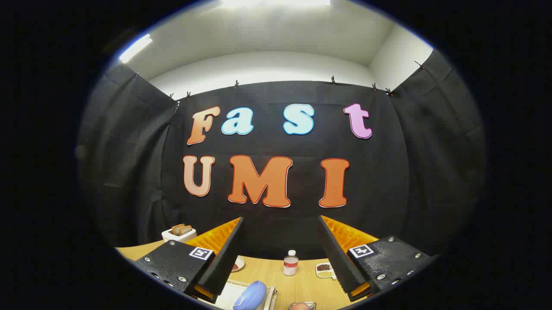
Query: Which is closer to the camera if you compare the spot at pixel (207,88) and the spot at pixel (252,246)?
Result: spot at pixel (252,246)
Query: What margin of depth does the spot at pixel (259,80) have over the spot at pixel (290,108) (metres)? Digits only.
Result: 0.138
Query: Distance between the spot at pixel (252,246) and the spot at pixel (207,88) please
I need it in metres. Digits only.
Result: 1.421
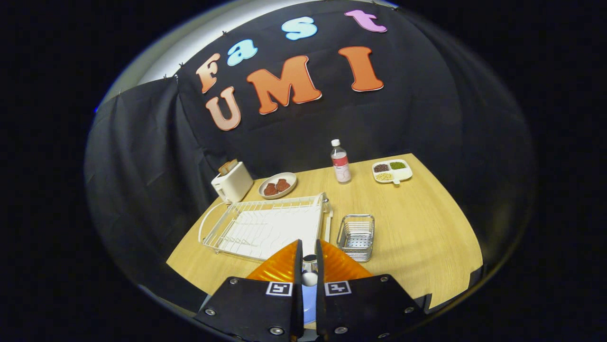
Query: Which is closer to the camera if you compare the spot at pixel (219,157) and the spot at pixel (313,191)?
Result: spot at pixel (313,191)
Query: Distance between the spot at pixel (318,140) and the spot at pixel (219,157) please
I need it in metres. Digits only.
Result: 0.729
